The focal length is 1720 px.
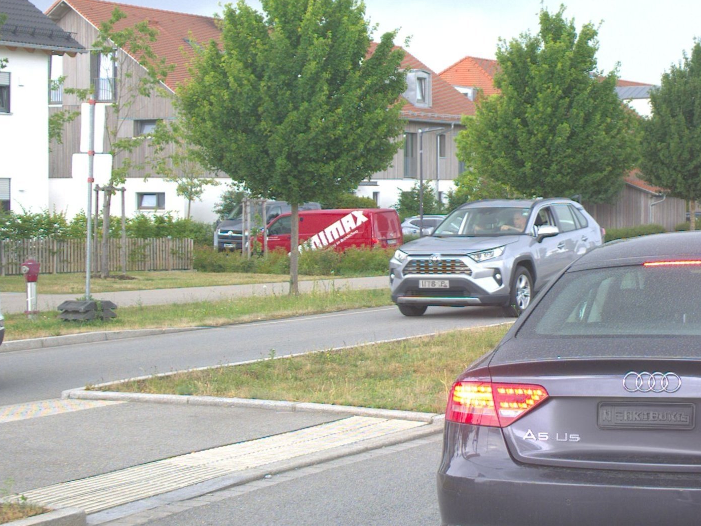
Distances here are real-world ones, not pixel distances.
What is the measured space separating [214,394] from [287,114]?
19.2 meters

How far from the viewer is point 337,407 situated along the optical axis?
1260cm

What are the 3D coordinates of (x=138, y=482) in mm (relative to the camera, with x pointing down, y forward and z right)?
(1232, 9766, -1200)

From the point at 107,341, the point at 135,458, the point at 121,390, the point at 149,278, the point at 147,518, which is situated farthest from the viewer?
the point at 149,278

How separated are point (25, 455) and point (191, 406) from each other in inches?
101

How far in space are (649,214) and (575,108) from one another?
30151 millimetres

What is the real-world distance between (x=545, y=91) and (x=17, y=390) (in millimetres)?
29965

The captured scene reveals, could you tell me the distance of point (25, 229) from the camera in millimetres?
41727

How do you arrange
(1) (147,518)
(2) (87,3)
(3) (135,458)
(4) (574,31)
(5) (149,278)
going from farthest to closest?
(2) (87,3), (4) (574,31), (5) (149,278), (3) (135,458), (1) (147,518)

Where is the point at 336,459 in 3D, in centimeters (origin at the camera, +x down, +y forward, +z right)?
(120, 1055, -9)

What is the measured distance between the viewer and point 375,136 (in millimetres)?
32415

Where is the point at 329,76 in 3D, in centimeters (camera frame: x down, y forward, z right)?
(-350, 3249, -39)

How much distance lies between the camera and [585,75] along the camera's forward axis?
43.0 metres

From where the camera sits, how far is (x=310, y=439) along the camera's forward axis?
11.5 metres

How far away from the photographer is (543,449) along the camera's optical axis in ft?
18.4

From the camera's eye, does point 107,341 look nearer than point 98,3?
Yes

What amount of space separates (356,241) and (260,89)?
20.3m

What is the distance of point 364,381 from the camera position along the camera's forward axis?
14161 millimetres

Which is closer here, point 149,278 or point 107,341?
point 107,341

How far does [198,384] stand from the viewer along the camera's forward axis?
14388 mm

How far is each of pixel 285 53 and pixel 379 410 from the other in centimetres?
2071

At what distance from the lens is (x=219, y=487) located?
9.57m

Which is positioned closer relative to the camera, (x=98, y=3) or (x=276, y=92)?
(x=276, y=92)
